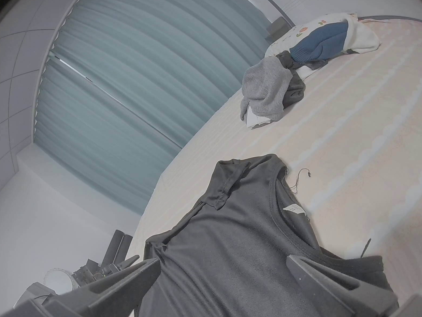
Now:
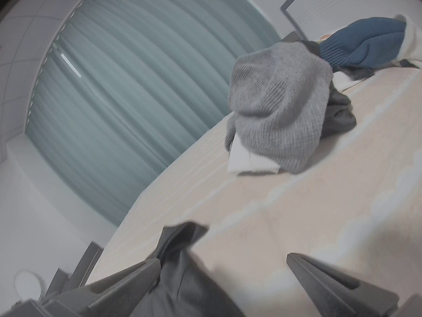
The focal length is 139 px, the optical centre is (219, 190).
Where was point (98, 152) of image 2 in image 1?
[114, 145]
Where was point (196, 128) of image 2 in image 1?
[203, 111]
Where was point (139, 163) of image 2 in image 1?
[154, 149]
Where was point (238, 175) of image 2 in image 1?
[252, 127]
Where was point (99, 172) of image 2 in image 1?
[117, 163]
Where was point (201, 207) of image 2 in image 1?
[235, 147]
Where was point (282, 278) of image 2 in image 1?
[274, 146]
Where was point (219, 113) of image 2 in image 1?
[221, 95]
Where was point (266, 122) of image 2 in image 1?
[262, 102]
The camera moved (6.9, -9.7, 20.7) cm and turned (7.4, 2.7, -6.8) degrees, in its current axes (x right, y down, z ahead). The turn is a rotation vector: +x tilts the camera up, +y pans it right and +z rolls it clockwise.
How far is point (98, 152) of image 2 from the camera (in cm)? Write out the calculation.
Same point in image 1: (114, 145)
Lens distortion: too large to triangulate
Depth by eye ≈ 130.6 cm
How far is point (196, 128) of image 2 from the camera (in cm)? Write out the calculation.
Same point in image 1: (203, 111)
Lens distortion: too large to triangulate
Depth by eye ≈ 124.5 cm
